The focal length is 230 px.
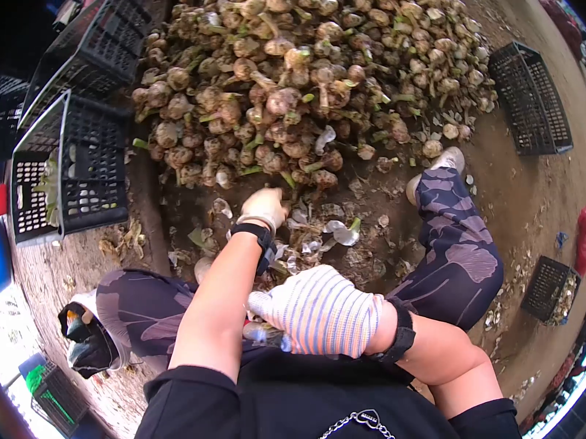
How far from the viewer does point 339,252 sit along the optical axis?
57.1 centimetres

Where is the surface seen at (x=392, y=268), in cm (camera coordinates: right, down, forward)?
(28.0, 13.8, 58.3)

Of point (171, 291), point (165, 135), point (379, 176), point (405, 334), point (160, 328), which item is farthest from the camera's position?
point (379, 176)

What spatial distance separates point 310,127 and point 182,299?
0.42 m

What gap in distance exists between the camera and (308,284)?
0.20m

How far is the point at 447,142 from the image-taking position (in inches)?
22.06

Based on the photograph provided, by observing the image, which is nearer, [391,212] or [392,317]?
[392,317]

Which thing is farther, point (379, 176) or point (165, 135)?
point (379, 176)

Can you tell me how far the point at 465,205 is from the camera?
1.046ft

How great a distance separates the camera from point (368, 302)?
7.35 inches

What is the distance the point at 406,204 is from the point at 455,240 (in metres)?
0.32

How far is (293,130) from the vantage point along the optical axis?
0.44 m

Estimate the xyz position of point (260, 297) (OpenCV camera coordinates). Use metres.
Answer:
(-0.031, 0.073, 0.201)

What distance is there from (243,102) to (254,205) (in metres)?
0.23

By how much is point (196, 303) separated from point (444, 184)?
0.53m

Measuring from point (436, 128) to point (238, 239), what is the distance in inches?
24.49

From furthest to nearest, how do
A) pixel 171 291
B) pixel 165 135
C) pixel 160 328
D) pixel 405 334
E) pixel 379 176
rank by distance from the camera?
pixel 379 176 > pixel 165 135 > pixel 171 291 > pixel 160 328 > pixel 405 334

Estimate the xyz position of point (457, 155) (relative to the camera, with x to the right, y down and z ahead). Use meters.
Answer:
(0.466, -0.190, 0.498)

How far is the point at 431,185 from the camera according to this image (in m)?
0.44

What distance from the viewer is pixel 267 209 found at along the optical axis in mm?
388

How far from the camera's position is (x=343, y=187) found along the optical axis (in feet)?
1.83

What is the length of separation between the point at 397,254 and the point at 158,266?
645 mm

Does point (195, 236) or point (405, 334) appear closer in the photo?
point (405, 334)
